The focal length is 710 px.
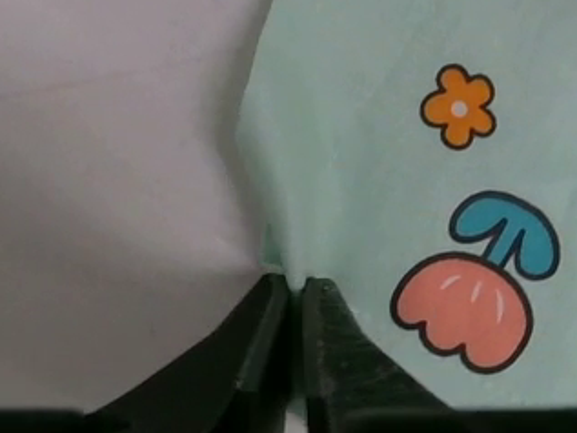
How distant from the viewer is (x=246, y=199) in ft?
0.49

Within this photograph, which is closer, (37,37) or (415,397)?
(415,397)

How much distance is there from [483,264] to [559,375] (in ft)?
0.10

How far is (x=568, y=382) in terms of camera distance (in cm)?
15.9

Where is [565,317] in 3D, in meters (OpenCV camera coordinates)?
(0.062, 0.023, 0.157)

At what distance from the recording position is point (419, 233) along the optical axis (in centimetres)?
15.2

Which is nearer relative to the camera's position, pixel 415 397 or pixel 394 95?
pixel 415 397

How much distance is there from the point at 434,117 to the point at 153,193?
6.1 centimetres

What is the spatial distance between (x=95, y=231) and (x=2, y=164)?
2.3 cm

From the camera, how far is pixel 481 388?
15.8 cm

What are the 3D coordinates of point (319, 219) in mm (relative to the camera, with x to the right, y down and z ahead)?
(7, 1, 150)

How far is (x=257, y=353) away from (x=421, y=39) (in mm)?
80

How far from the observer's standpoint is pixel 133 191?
0.15 m

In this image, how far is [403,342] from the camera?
0.509 ft

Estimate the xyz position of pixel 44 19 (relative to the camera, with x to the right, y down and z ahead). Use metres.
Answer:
(-0.048, -0.039, 0.143)

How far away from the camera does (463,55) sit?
0.487ft

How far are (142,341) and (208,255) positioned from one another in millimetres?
23

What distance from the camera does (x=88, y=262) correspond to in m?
0.15

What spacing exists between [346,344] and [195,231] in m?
0.06

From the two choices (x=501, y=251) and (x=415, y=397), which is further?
(x=501, y=251)

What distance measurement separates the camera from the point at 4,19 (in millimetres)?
142
